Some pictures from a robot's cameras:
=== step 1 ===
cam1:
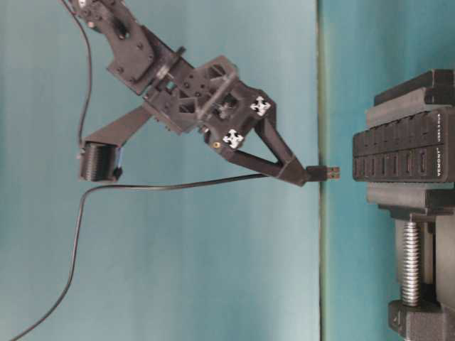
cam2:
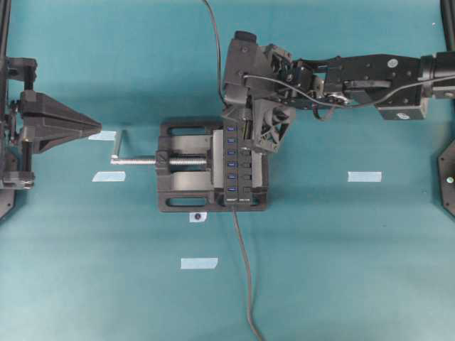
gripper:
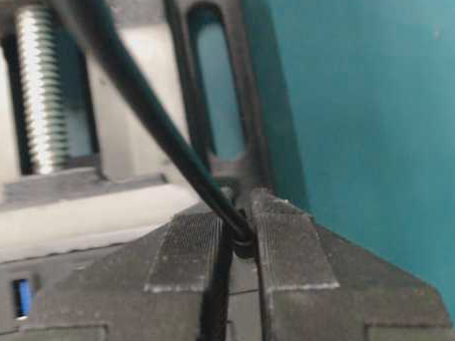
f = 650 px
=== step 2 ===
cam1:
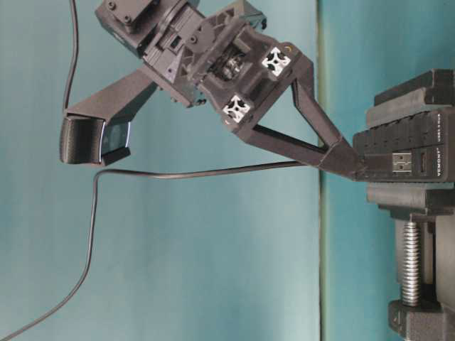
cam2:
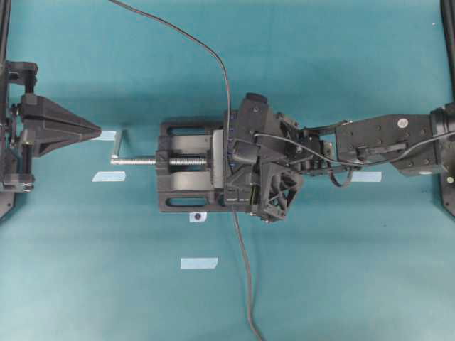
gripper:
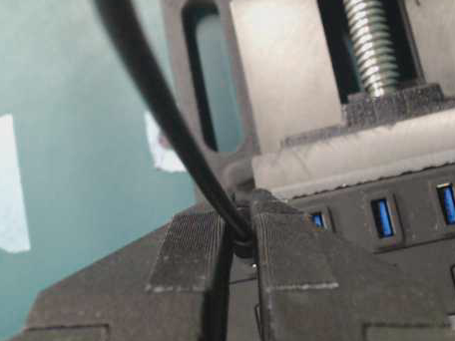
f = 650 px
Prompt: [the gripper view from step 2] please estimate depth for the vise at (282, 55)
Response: about 24.8 centimeters

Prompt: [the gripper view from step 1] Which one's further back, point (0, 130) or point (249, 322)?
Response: point (0, 130)

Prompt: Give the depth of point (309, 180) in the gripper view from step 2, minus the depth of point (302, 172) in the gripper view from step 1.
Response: -6.7 centimeters

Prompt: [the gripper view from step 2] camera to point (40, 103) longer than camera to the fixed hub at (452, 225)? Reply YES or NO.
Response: YES

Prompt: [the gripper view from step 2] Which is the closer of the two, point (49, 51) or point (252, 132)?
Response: point (252, 132)

